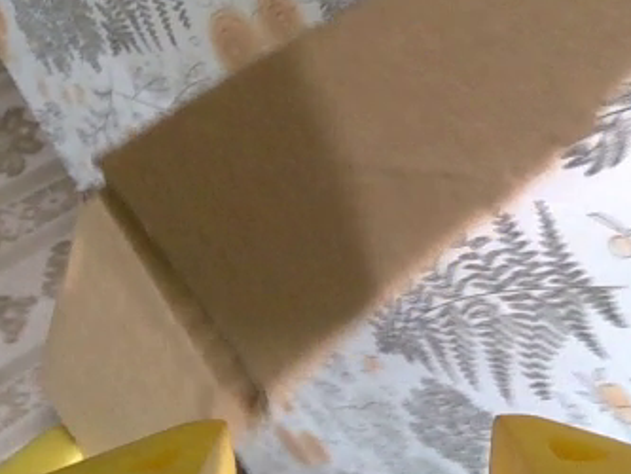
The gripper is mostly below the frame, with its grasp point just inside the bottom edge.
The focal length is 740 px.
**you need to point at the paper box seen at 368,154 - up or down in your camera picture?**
Up.

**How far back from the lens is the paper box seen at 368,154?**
Roughly 12 centimetres.

